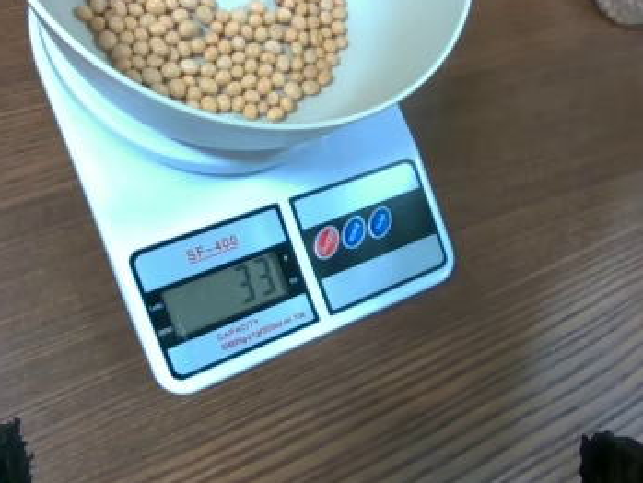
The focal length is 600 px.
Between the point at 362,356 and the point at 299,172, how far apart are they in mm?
92

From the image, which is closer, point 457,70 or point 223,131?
point 223,131

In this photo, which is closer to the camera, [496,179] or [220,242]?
[220,242]

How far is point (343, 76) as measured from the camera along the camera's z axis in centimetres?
26.3

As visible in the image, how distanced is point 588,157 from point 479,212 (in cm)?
8.8

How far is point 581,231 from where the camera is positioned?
343mm

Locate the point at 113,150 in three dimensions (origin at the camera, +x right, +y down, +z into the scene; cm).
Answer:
(-8.5, -3.7, 24.3)

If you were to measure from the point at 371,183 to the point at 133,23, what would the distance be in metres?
0.12

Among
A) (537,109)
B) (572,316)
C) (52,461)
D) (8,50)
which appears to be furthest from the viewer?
(537,109)

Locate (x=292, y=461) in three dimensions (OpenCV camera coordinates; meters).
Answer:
(-0.013, 0.098, 0.265)

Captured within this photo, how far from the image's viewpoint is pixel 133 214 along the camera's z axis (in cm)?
24.3

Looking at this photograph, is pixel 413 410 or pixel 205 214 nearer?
pixel 205 214

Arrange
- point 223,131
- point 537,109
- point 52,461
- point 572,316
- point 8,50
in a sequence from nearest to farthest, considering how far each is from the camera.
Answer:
point 223,131 → point 52,461 → point 8,50 → point 572,316 → point 537,109

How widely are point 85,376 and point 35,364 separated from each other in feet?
0.07

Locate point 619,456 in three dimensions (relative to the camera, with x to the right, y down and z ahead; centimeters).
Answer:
(4.6, 3.3, 9.1)

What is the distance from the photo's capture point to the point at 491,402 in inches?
11.89

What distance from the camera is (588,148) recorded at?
0.36 meters

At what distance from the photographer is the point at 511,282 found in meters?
0.32

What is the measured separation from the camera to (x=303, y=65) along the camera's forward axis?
0.26 m

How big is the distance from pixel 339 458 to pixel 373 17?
0.20 metres

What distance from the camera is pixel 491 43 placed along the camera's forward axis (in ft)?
1.16

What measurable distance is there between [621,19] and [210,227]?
0.30 metres

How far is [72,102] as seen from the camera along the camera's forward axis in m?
0.24
